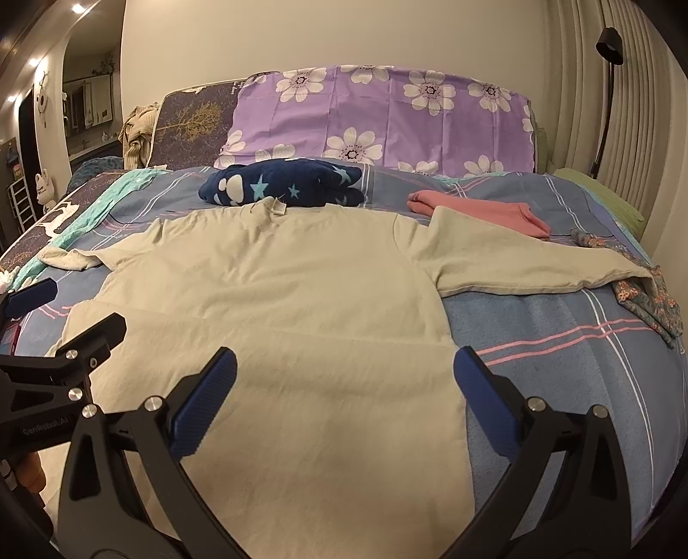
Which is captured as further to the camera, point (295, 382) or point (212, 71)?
point (212, 71)

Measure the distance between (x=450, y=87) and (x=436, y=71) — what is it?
0.363 ft

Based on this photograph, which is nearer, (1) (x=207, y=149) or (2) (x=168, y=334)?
(2) (x=168, y=334)

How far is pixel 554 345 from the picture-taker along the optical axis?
19.8 cm

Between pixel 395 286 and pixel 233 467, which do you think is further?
pixel 395 286

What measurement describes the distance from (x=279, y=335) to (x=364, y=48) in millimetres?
1356

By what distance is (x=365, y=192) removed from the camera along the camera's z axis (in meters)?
0.666

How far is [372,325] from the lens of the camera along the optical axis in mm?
233

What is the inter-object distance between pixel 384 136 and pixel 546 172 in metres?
0.891

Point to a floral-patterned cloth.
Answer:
(649,297)

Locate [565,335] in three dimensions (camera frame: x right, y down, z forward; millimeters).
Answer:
(236, 67, 202)

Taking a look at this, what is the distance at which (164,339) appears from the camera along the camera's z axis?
8.04 inches

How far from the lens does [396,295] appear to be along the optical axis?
0.261 metres

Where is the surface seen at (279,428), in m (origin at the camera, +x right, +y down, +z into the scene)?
(-0.044, 0.105, 0.153)

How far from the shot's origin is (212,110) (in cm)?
103.0

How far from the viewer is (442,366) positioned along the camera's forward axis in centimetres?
19.4

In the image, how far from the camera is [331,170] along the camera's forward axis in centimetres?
49.8

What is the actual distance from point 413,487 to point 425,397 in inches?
2.74
